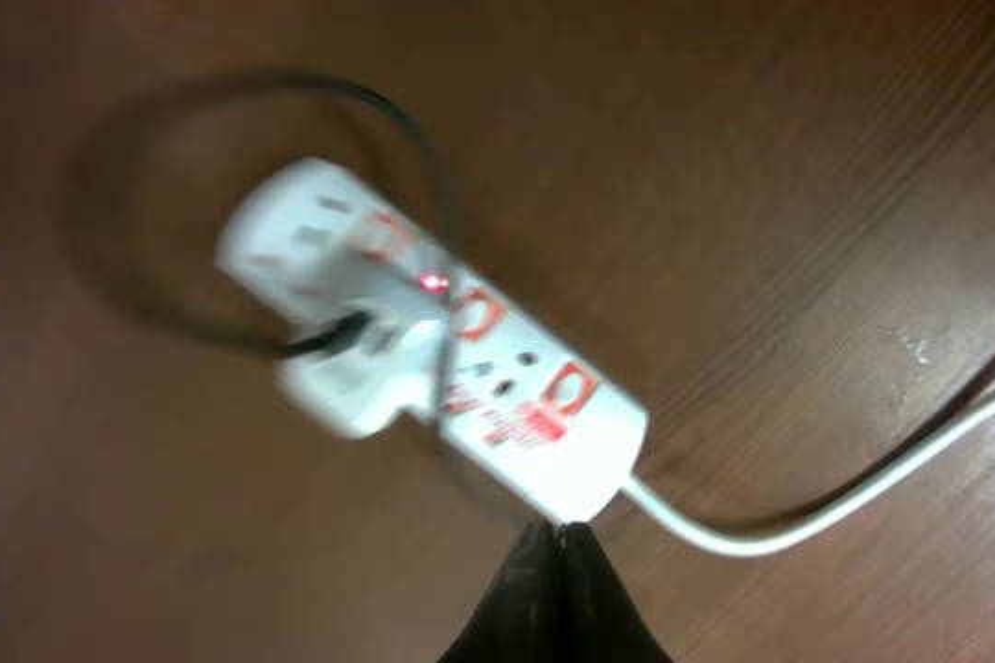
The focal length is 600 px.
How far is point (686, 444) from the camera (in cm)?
29.6
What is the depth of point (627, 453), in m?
0.272
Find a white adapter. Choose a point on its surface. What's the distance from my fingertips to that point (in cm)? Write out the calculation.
Where the fingertips would meet: at (561, 549), depth ≈ 9.5 cm
White adapter: at (323, 249), depth ≈ 26.0 cm
Forward = object depth − fingertip depth = 26.0 − 9.5 = 16.5 cm
Right of the fingertips ≈ -10.4 cm
Down from the fingertips ≈ -7.0 cm
Straight-line distance = √(forward² + right² + down²) = √(16.5² + (-10.4)² + (-7.0)²) = 20.7 cm
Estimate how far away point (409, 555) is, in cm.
31.4
